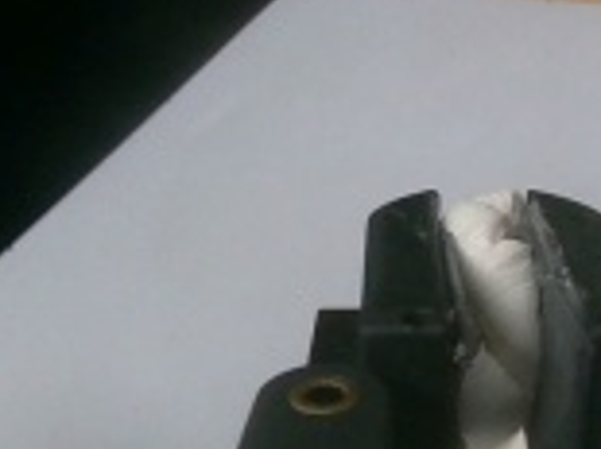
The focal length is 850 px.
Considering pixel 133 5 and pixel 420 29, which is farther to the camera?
pixel 133 5

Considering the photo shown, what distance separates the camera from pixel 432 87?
403 mm

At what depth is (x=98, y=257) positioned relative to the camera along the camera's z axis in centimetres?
44.1

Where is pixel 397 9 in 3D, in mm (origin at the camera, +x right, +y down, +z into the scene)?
(56, -122, 472)

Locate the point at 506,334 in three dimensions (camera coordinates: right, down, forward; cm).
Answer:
(2.3, 1.2, 9.1)

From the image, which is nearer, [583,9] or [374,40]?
[583,9]

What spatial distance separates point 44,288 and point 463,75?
0.773ft

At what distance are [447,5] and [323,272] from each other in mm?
183

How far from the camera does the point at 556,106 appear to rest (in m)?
0.351

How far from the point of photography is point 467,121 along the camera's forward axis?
37.3cm

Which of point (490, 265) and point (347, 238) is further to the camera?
point (347, 238)

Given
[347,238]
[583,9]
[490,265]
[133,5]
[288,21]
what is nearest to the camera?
[490,265]

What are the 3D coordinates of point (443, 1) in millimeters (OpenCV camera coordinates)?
(79, -122, 452)

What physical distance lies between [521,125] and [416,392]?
0.961 ft

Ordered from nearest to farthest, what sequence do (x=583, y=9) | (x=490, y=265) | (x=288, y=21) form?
(x=490, y=265) → (x=583, y=9) → (x=288, y=21)

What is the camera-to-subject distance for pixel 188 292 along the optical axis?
1.264 ft

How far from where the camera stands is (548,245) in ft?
0.302

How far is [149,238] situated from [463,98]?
0.169 meters

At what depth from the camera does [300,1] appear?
21.04 inches

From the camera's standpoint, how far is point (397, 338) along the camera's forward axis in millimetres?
78

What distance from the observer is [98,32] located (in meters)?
0.948

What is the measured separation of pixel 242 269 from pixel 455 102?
0.124m

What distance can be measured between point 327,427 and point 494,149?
0.298 m
